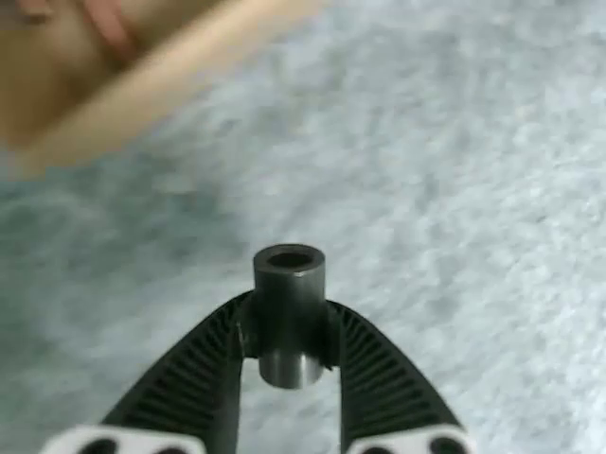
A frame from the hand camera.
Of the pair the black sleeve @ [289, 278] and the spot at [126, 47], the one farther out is the spot at [126, 47].
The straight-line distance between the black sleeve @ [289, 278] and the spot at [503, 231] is 97 millimeters.
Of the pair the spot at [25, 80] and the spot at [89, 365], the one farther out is the spot at [89, 365].
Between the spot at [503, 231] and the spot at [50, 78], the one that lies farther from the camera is the spot at [503, 231].
